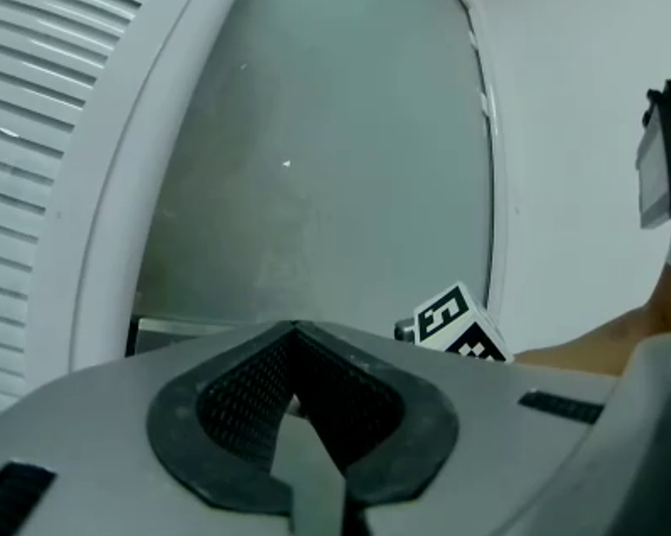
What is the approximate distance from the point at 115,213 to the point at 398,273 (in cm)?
39.6

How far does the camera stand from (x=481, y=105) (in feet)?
2.336

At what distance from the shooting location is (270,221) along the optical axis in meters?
0.258

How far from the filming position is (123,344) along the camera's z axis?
0.157 meters

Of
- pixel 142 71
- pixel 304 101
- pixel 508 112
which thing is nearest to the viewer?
pixel 142 71

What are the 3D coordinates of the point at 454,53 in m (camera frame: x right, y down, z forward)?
(0.400, -0.617, 0.583)

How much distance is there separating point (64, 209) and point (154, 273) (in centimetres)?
9.8

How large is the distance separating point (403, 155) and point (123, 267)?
42.8 centimetres

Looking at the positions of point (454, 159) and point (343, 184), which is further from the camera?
point (454, 159)

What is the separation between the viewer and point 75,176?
0.318 ft

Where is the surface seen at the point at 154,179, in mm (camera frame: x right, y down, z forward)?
(-127, -57, 142)

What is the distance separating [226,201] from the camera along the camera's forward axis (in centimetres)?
22.1

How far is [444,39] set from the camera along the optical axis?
54.3 cm

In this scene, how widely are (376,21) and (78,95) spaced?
50.9cm

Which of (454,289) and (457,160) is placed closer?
(454,289)

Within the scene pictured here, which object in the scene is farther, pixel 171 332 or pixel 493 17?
pixel 493 17

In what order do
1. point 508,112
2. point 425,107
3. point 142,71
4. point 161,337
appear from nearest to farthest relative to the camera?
1. point 142,71
2. point 161,337
3. point 425,107
4. point 508,112

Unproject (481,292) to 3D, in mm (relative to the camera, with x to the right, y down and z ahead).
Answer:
(419, 84, 727)

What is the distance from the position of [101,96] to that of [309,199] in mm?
229

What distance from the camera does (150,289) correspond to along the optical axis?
0.189m

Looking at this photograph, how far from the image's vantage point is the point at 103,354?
0.445 feet

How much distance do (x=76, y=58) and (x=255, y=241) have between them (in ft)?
0.730

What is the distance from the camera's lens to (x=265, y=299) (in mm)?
269
